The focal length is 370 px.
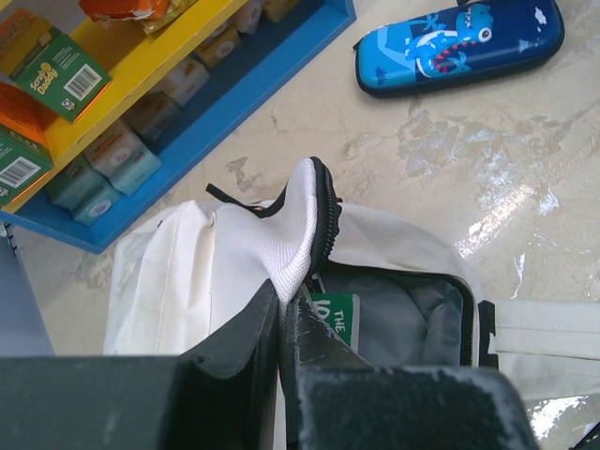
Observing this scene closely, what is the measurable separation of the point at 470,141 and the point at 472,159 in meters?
0.024

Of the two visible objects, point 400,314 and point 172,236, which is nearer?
point 172,236

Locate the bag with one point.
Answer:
[302, 226]

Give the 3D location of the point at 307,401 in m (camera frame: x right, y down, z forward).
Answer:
(0.000, 0.015, 0.031)

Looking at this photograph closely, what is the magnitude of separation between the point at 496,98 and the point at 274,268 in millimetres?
394

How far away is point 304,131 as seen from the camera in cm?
48.4

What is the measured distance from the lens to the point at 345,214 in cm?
35.0

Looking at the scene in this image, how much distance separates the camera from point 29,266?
562 millimetres

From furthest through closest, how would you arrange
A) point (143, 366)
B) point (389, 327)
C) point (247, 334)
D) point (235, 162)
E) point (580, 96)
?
point (235, 162) > point (580, 96) > point (389, 327) > point (247, 334) > point (143, 366)

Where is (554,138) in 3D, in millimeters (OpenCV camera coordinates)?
(258, -93, 375)

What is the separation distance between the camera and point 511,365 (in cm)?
30.9

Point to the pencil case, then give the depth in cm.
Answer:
(459, 45), 40.5 cm

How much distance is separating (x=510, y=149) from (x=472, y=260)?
130mm

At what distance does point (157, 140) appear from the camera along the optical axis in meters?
0.550

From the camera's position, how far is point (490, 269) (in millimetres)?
350

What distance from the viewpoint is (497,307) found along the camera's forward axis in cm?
32.9

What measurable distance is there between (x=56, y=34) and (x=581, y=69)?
553 millimetres

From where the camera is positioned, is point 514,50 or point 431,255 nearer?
point 431,255

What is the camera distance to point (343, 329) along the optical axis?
31.2 centimetres
